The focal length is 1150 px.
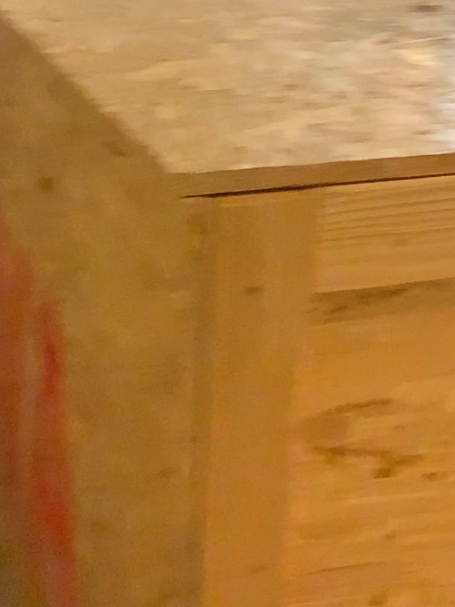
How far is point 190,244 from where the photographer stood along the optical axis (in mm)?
618

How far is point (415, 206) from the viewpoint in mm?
652

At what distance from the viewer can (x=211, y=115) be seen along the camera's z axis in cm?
71

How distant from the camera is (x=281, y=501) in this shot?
0.72 meters

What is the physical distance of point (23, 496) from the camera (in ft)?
3.59

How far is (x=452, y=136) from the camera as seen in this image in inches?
27.0

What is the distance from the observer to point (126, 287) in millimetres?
696

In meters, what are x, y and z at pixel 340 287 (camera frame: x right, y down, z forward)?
(0.06, -0.01, 0.67)

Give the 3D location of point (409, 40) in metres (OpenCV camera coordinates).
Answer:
(0.15, -0.22, 0.95)

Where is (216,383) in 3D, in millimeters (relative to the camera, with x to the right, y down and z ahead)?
(-6, 44, 648)

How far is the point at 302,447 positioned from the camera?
0.72 metres

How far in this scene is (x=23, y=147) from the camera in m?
0.92
